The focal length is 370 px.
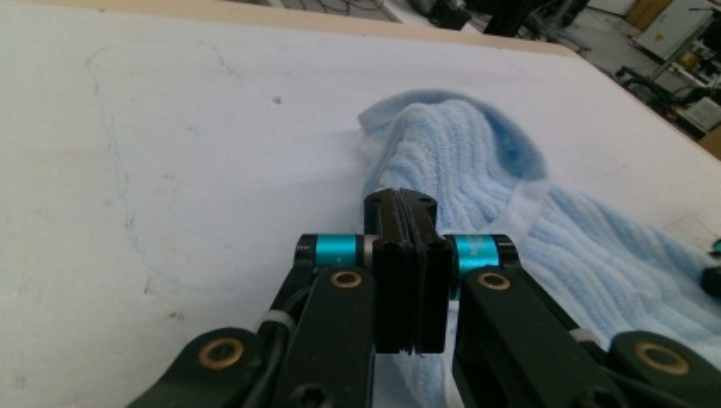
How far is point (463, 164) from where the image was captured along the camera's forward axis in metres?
0.181

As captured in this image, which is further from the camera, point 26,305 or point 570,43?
point 570,43

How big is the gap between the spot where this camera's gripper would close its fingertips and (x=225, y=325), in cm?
7.2

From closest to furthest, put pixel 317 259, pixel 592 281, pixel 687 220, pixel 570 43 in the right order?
pixel 317 259 → pixel 592 281 → pixel 687 220 → pixel 570 43

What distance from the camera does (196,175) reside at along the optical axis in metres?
0.172

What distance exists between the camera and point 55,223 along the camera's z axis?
0.136 meters

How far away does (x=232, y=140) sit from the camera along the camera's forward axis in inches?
7.69

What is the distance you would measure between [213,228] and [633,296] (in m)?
0.220

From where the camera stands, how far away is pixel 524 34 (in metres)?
2.875

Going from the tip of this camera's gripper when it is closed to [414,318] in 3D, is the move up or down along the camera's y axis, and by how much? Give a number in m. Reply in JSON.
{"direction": "down", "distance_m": 0.018}

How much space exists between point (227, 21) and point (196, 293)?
222 millimetres

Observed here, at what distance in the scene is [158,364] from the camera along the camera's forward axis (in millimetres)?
118

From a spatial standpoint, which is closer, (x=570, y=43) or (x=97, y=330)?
(x=97, y=330)

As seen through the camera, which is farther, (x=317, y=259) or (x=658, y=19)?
(x=658, y=19)

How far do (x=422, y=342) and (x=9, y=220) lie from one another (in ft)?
0.495

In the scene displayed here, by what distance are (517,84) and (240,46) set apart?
0.939ft

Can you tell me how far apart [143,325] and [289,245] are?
0.206 ft

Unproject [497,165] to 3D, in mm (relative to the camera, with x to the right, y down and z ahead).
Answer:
(72, -20, 193)

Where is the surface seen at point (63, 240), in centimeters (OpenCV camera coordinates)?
(-10.8, 1.3, 13.3)

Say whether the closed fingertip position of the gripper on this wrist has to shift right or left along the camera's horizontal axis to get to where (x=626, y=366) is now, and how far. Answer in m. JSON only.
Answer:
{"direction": "right", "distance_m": 0.029}

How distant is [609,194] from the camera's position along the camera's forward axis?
30.0cm

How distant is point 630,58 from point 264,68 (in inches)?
164.35

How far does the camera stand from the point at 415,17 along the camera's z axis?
2236 mm

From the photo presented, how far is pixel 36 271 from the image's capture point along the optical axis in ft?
0.406

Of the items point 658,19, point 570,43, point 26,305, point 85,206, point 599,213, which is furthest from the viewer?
point 658,19

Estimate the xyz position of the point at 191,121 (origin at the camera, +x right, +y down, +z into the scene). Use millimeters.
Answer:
(-90, -44, 194)

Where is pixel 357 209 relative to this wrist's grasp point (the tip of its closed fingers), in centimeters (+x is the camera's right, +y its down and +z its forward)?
(-1.1, -0.4, 8.0)
